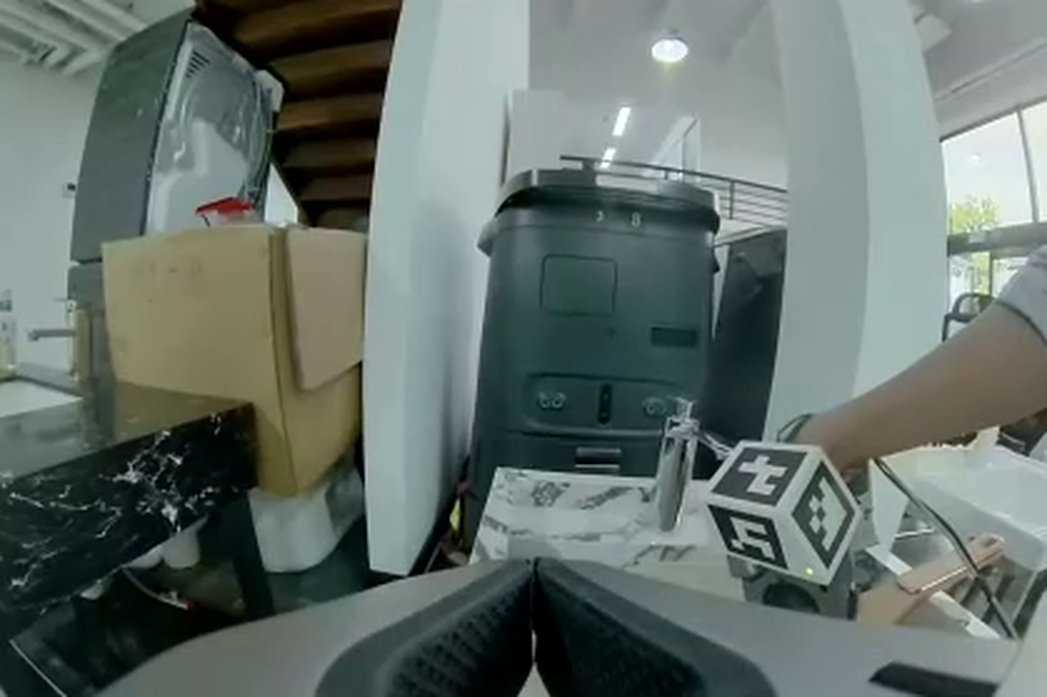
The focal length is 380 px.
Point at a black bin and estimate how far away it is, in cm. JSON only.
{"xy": [593, 346], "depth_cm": 82.4}
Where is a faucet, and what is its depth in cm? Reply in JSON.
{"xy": [675, 468], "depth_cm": 44.7}
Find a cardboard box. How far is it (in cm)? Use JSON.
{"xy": [223, 346], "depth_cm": 52.9}
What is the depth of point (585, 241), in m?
0.795
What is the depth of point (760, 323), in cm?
99.4
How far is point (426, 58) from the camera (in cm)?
66.3
